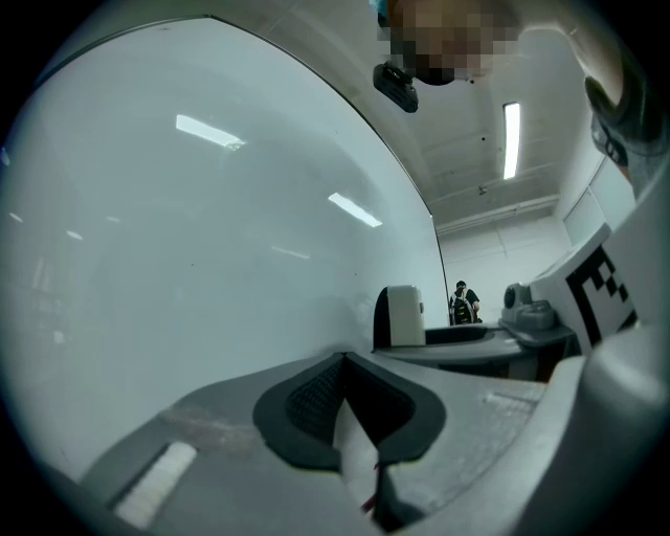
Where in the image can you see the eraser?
(402, 318)

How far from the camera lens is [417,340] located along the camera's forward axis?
0.12 meters
